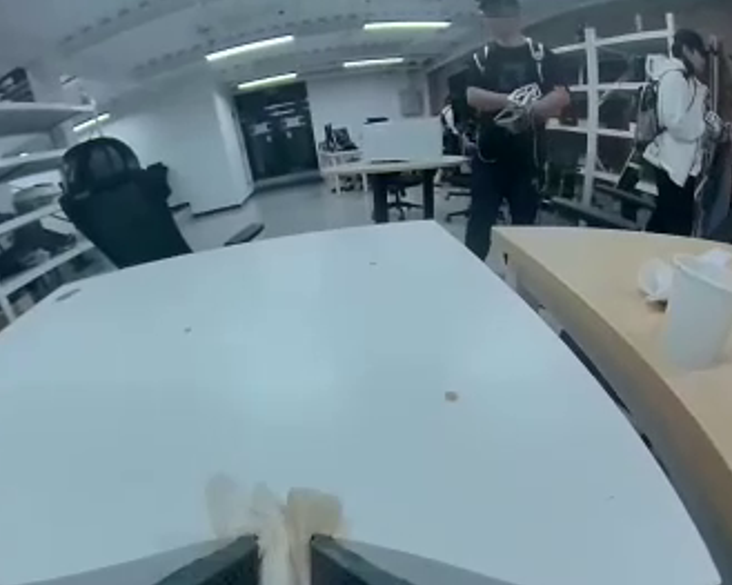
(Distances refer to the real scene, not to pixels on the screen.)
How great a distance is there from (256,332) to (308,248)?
10.25 inches

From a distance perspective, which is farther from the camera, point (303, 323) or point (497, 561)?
point (303, 323)

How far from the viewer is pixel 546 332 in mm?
273

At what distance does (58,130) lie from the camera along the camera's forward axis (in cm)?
255.8

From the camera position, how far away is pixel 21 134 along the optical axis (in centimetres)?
213.5

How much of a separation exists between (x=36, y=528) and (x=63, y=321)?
403mm

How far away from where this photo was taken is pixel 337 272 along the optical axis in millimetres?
419

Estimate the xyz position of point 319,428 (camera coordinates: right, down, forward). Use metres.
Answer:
(-0.025, 0.079, 0.185)

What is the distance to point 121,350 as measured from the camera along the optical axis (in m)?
0.285

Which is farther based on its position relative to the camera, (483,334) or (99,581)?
(483,334)

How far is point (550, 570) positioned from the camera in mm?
108

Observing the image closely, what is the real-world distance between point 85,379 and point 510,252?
1.897 feet

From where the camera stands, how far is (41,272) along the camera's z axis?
1.713m

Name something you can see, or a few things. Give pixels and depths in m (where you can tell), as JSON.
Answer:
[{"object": "cup", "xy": [701, 308]}, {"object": "tabletop", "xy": [290, 370], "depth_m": 0.239}]

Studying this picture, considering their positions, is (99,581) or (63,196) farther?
(63,196)

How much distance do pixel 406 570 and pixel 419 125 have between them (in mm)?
2287

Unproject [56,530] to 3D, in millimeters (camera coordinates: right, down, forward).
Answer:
(-168, 126, 104)

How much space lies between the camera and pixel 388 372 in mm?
233
